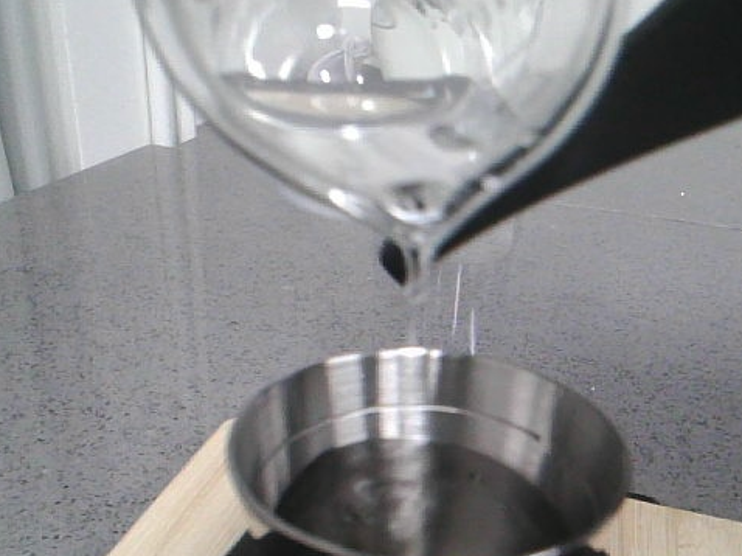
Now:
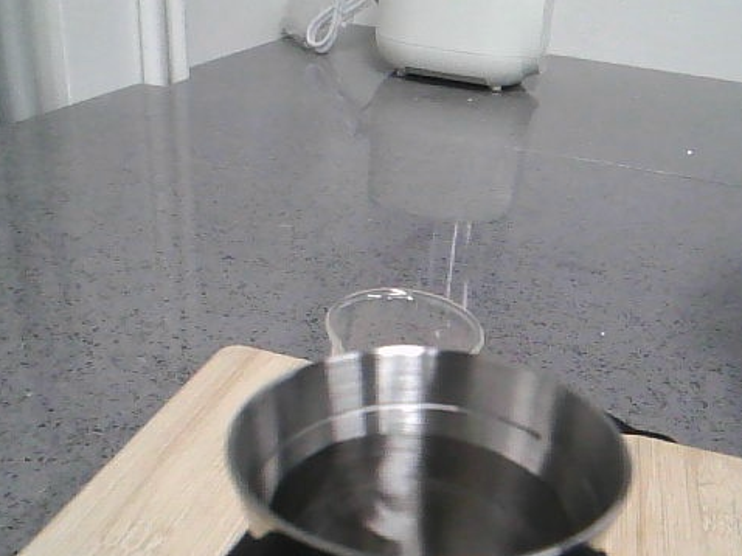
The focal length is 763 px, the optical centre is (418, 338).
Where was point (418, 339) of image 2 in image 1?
hidden
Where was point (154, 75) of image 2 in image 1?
[162, 135]
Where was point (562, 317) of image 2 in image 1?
[554, 373]
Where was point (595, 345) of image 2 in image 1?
hidden
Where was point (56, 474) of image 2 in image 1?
[71, 551]
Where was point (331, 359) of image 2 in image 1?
moved
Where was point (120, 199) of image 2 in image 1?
[130, 267]
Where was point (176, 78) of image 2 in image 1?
[183, 137]
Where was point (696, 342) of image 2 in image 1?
[683, 394]
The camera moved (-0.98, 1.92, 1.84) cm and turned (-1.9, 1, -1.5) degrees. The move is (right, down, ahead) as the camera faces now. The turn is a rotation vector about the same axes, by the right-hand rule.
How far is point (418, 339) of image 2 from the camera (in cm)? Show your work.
Same point in image 1: hidden, so can't triangulate
Estimated depth ≈ 38.0 cm
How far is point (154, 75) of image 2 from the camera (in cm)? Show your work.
Same point in image 1: (162, 135)
Lens distortion: small
Corrected for the turn = (162, 135) rotated by (1.9, -1, 1.5) degrees = (150, 99)
Parallax in y = 99 − 75 = 24 px
Pixels from centre = 99 − 338 = -239 px
Depth = (focal length × move down − pixels from centre × move ahead) ÷ parallax = (763 × 1.92 − (-239) × 1.84) ÷ 24 = (1464.96 − (-439.76)) ÷ 24 = 1904.72 ÷ 24 = 79.4 cm
